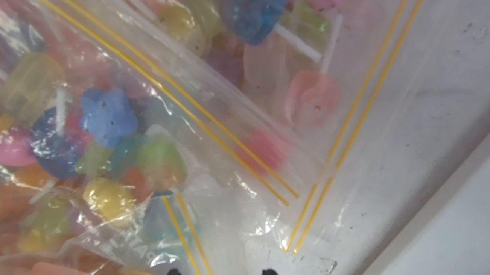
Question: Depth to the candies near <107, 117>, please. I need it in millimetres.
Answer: 100 mm

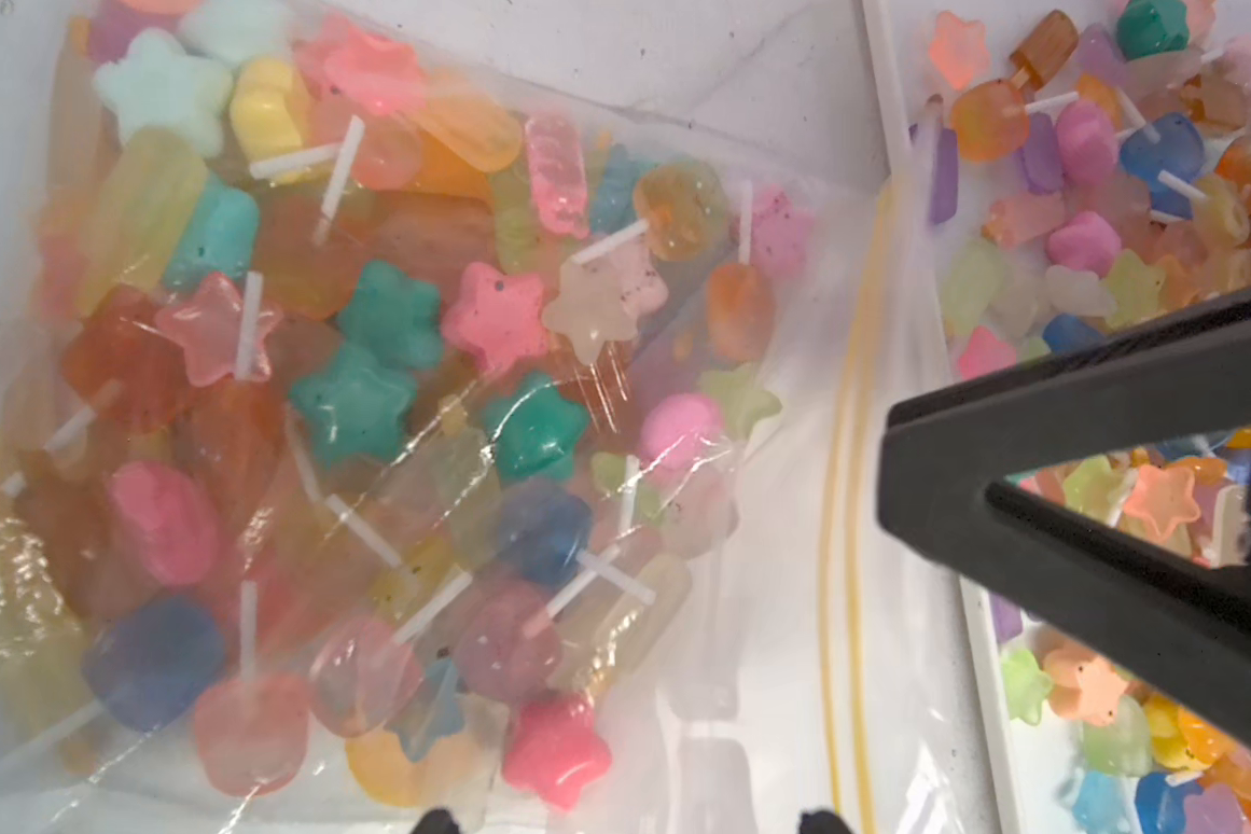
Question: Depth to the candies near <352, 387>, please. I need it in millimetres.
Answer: 148 mm

